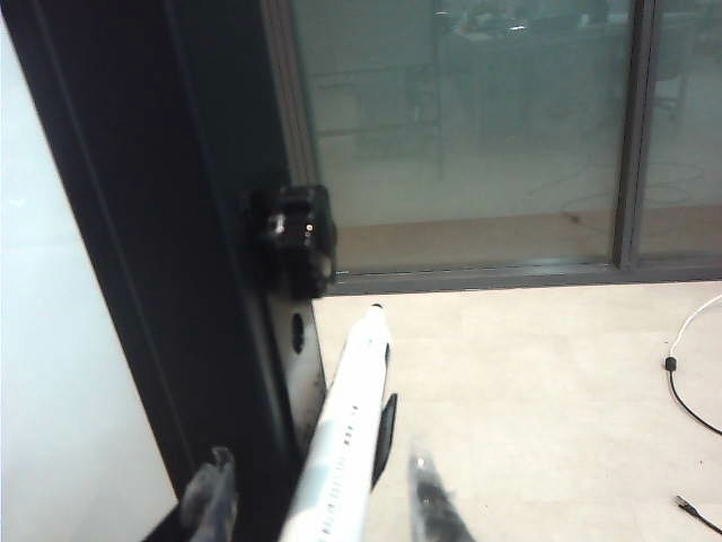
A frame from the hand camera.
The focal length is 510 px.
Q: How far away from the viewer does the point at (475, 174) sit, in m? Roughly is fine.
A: Approximately 1.7 m.
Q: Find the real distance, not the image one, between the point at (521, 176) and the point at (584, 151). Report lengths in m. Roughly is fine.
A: About 0.2 m apart.
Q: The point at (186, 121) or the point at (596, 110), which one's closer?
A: The point at (186, 121) is nearer.
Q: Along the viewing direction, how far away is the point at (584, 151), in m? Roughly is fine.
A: 1.6 m or so.
